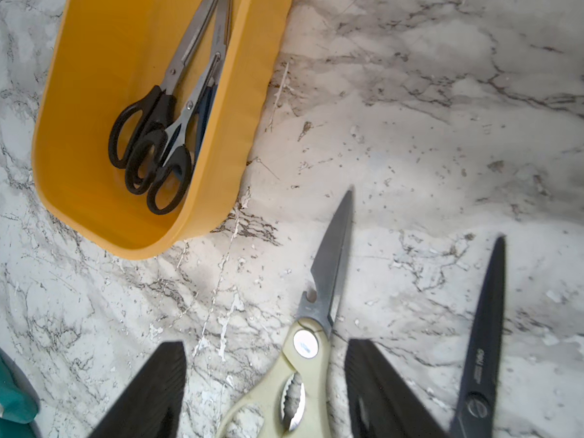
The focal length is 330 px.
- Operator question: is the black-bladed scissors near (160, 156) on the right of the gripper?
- Nope
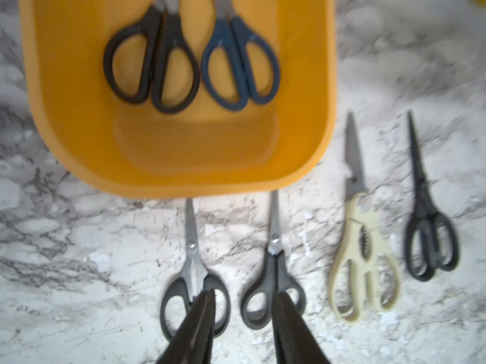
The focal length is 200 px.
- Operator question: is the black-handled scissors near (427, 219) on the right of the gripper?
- Yep
